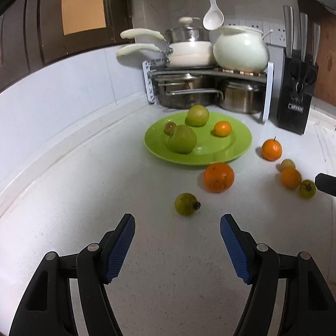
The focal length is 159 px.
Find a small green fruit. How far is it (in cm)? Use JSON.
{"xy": [186, 204], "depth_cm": 18.2}
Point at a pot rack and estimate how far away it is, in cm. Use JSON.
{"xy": [205, 72], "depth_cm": 35.4}
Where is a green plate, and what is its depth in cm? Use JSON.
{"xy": [238, 145], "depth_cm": 27.5}
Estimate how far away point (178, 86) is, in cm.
41.0
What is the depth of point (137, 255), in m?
0.161
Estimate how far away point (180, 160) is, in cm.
25.0
